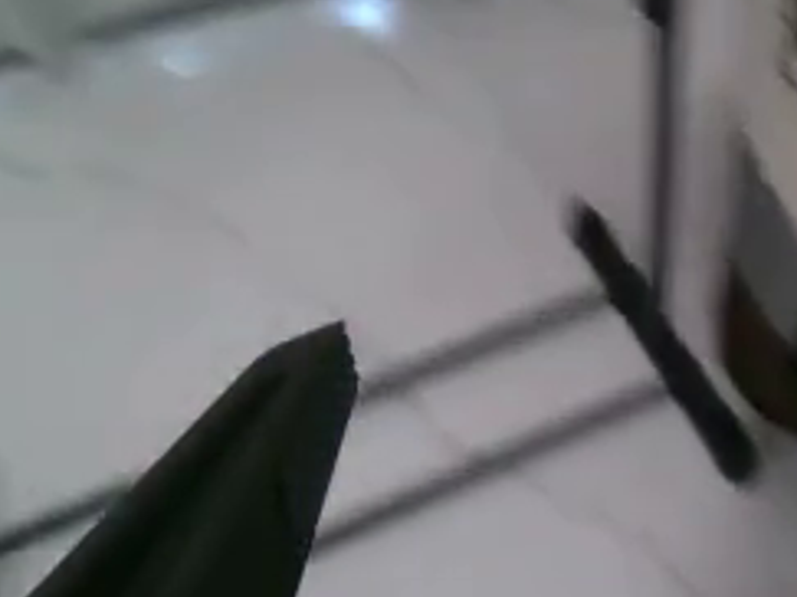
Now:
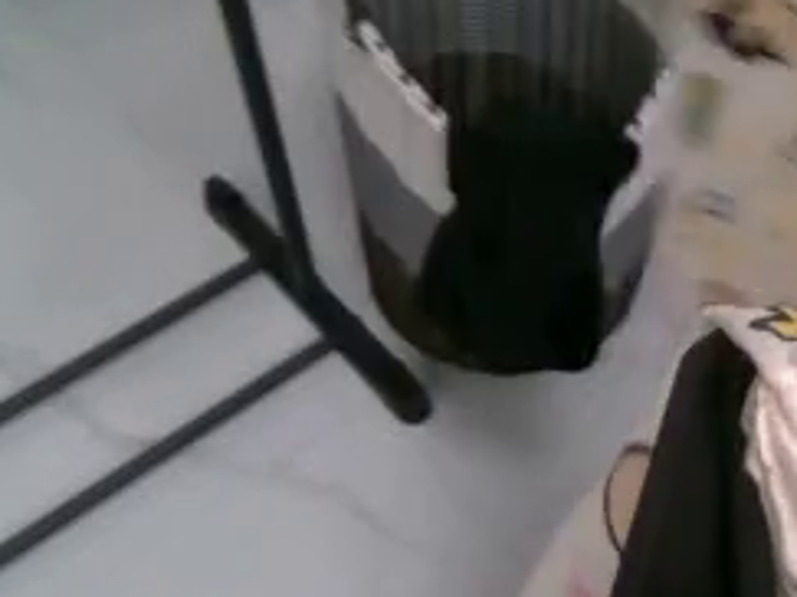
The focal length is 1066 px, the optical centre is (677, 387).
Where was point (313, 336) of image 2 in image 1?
[650, 377]
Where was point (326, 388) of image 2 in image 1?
[655, 434]
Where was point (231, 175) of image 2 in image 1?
[598, 203]
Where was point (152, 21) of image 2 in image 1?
[547, 50]
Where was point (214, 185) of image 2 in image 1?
[580, 210]
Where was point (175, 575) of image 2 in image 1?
[481, 592]
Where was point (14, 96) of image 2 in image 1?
[415, 103]
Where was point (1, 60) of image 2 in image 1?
[413, 72]
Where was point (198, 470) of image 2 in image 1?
[519, 491]
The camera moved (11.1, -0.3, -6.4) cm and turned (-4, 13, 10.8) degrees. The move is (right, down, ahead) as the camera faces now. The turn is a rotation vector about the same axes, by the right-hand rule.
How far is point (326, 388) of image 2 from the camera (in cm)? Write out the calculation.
Match in image 1: (655, 434)
Lens distortion: small
With the camera's turn undone = (655, 434) rotated by (4, -13, -10.8) degrees = (412, 387)
Disparity in x = 412 - 326 = 86 px
Pixels from centre = 412 - 677 = -265 px
Depth = (focal length * move right - pixels from centre * move ahead) / disparity = (1066 * 11.1 - (-265) * (-6.4)) / 86 = (11832.6 - 1696) / 86 = 10136.6 / 86 = 117.9 cm
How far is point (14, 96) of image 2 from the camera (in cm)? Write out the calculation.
Match in image 1: (415, 103)
Lens distortion: too large to triangulate
Depth ~ 131.8 cm
